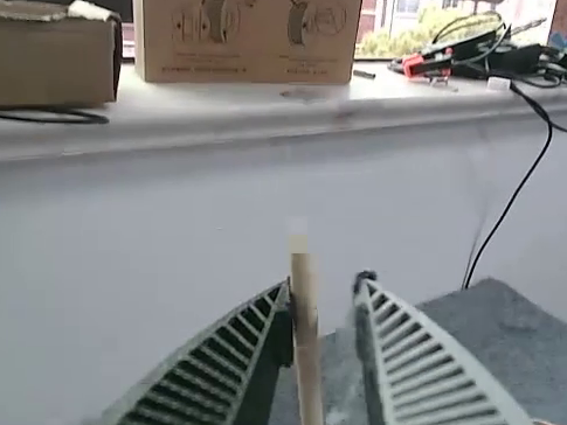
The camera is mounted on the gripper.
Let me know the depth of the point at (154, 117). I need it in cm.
35.2cm.
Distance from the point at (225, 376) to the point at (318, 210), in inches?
15.2in.
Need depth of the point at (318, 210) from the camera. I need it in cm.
48.2cm.
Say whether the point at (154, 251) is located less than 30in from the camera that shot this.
Yes.
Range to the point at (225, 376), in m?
0.099m.
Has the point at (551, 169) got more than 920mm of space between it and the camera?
No.
